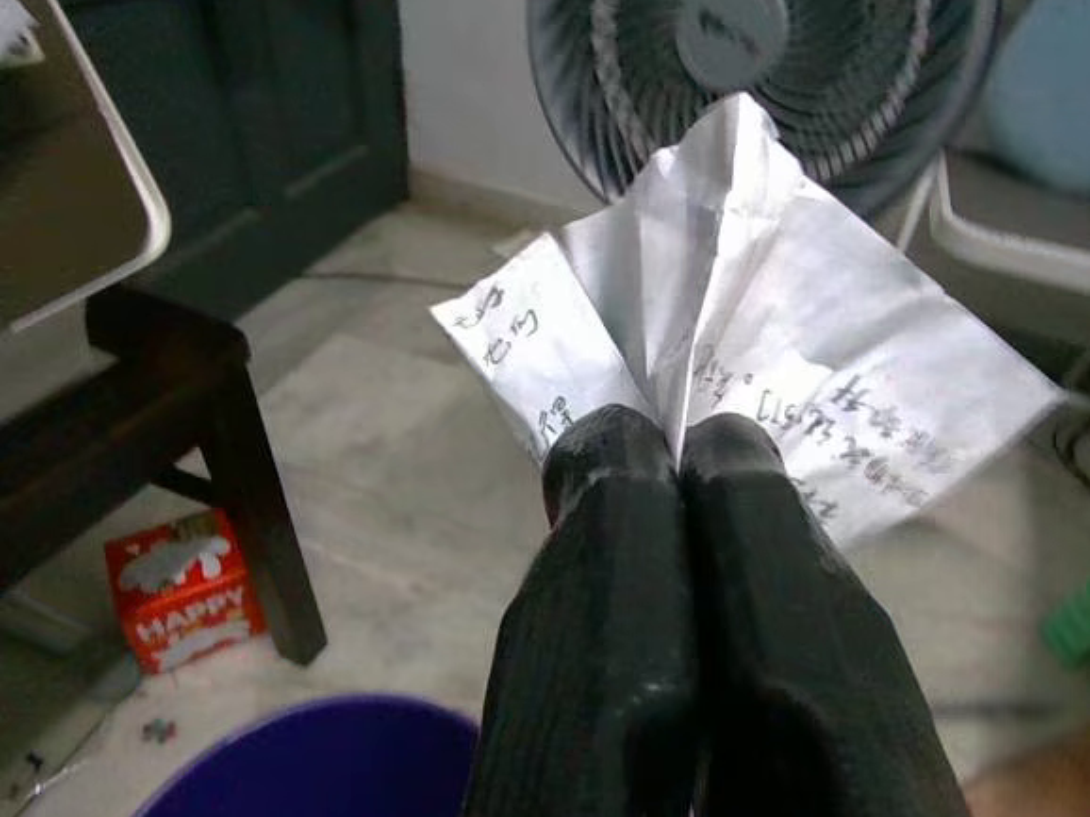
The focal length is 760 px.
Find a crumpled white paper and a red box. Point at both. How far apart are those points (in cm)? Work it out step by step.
Crumpled white paper: pixel (736, 312), depth: about 11.8 cm
Red box: pixel (180, 583), depth: about 79.1 cm
Difference in the image plane: about 49.5 cm
Depth difference = 79.1 - 11.8 = 67.3 cm
Straight-line distance = sqrt(difference in the image plane^2 + depth difference^2) = sqrt(49.5^2 + 67.3^2) = 83.5 cm
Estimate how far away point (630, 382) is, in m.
0.11
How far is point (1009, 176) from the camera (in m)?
1.08
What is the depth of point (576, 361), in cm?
11.6
